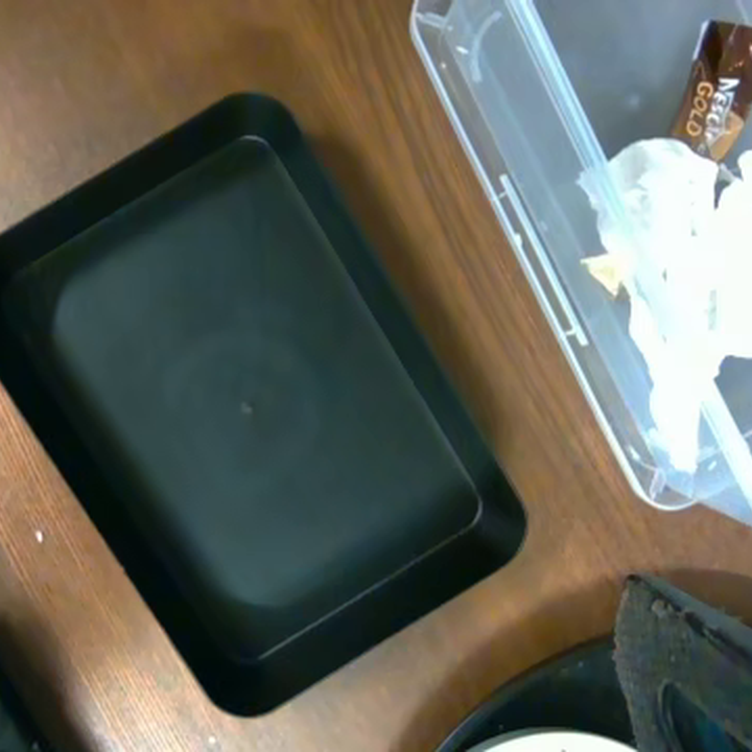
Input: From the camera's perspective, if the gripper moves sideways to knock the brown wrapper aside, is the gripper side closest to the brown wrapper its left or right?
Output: right
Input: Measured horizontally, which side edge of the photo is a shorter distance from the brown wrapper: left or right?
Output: right
